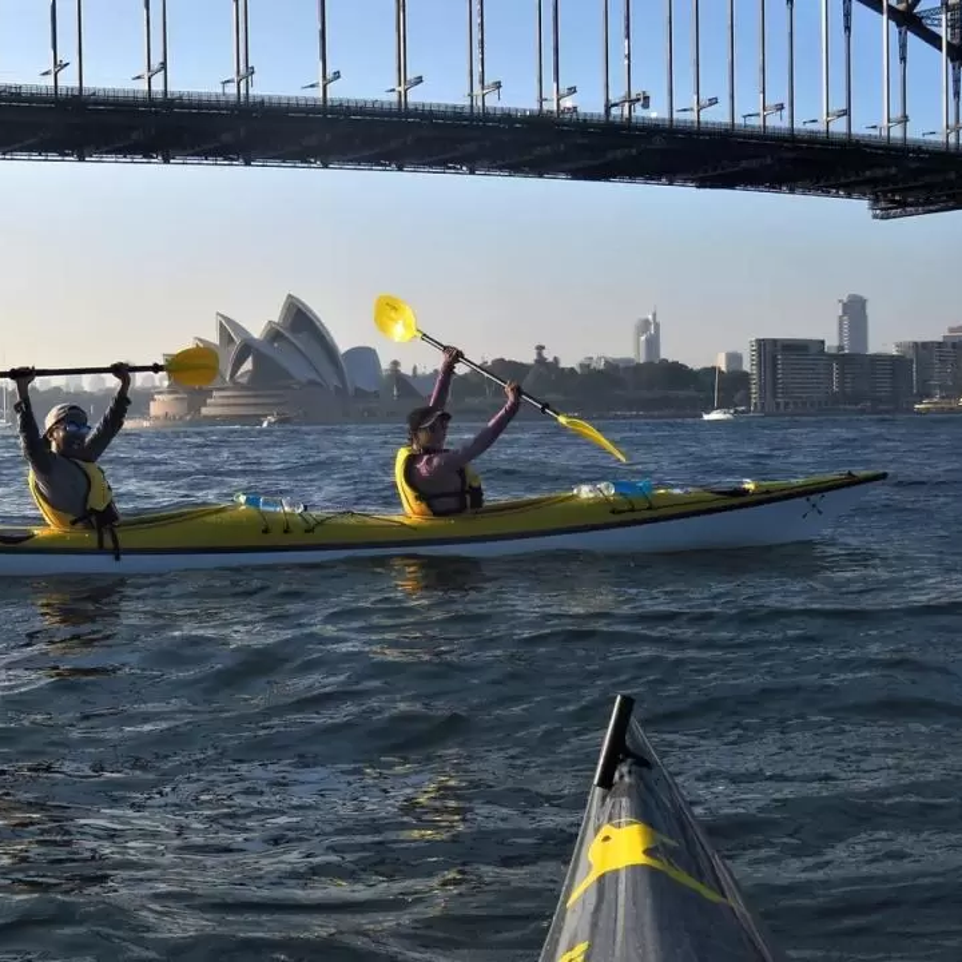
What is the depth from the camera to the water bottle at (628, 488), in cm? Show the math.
Edges: (605, 488), (653, 489)
True span across the view ~ 34.1 cm
Span in pixels = sqrt((653 - 605)**2 + (489 - 488)**2) = 48 px
Focal length ~ 1360 px
Depth = focal length * true span / span in pixels = 1360 * 34.1 / 48 = 966.2 cm
